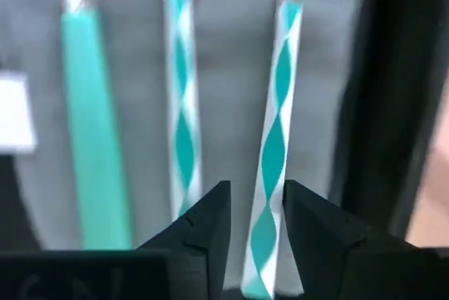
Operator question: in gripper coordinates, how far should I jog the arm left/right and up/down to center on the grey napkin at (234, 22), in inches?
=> Go 0.5 inches left and 2.5 inches up.
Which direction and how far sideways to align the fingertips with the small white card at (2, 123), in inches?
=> I'd say 3.8 inches left.
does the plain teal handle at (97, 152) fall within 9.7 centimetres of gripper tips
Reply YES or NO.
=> YES.
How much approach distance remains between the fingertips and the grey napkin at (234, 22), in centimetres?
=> 0.7 centimetres ahead.
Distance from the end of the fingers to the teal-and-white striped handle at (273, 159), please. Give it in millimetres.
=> About 15 millimetres.
